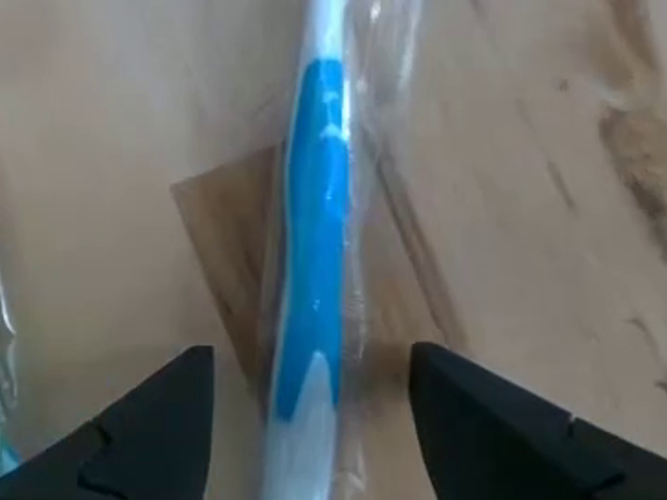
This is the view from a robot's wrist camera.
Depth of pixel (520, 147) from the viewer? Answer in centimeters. 11.2 centimeters, roughly.
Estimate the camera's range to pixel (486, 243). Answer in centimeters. Its depth is about 11.3 centimeters.
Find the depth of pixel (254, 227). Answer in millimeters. That's 111 millimeters.
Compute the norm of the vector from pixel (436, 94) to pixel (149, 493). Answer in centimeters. Best guess: 8.1 centimeters.
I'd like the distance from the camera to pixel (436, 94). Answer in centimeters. 11.0 centimeters from the camera.
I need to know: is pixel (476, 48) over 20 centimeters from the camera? no
